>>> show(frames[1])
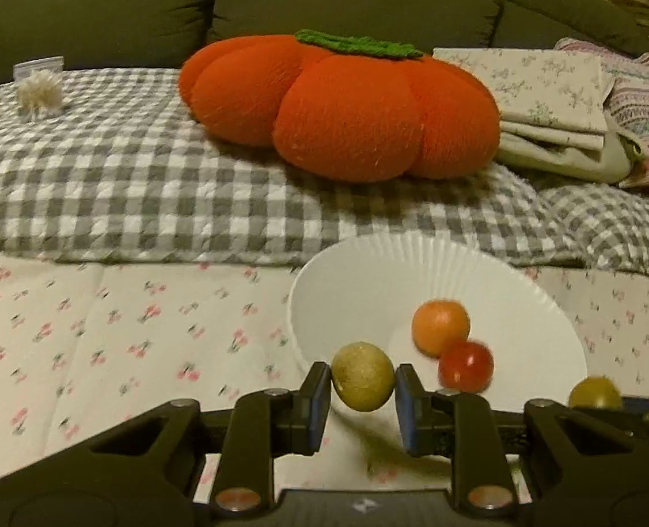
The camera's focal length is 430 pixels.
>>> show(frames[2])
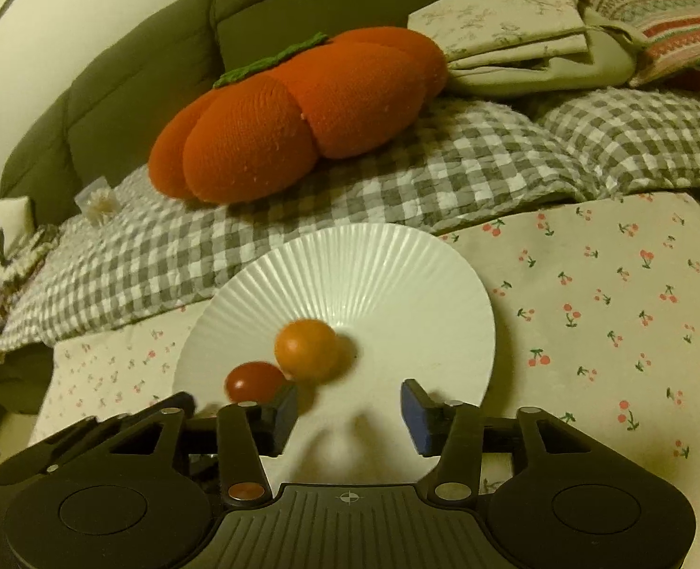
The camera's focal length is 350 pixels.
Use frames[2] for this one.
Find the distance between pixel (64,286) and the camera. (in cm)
39.6
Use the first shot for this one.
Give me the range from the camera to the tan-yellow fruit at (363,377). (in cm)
14.4
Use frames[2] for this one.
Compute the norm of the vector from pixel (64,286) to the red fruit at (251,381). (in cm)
42.2
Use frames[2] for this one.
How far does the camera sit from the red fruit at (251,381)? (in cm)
19.4
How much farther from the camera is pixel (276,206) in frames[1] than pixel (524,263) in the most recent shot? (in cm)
12.9
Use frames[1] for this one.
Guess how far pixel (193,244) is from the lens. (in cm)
34.0
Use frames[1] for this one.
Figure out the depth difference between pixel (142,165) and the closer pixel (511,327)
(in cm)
4.7
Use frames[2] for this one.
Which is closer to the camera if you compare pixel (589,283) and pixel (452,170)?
pixel (589,283)
